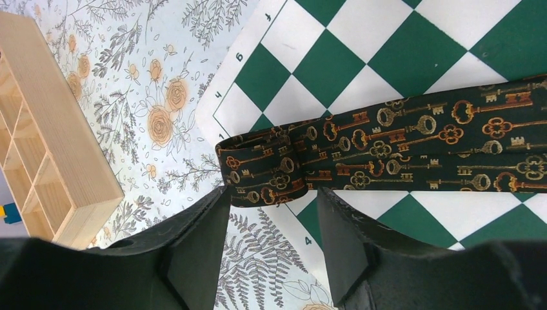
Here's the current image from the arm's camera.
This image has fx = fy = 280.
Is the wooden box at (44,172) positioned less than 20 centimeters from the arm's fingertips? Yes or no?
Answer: No
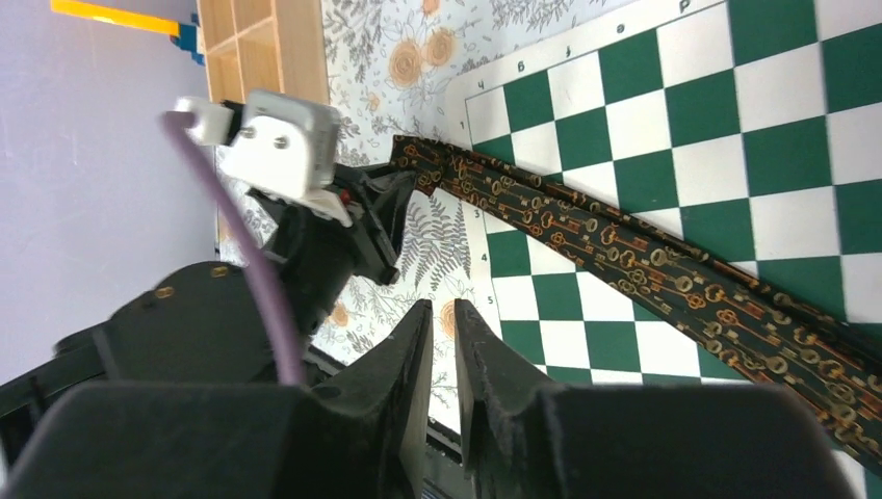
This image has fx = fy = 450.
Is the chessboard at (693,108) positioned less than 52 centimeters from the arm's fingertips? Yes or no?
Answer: Yes
